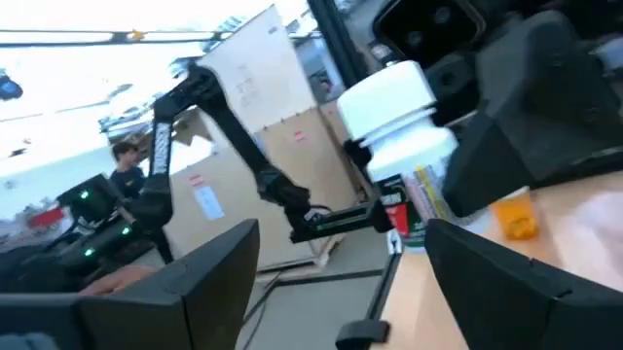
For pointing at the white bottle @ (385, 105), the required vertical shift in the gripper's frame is up.
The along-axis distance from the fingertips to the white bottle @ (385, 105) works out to 0.9 in.
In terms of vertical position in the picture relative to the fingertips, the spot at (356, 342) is further down.
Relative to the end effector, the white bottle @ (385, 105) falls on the right.
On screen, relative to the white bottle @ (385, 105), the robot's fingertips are lower.
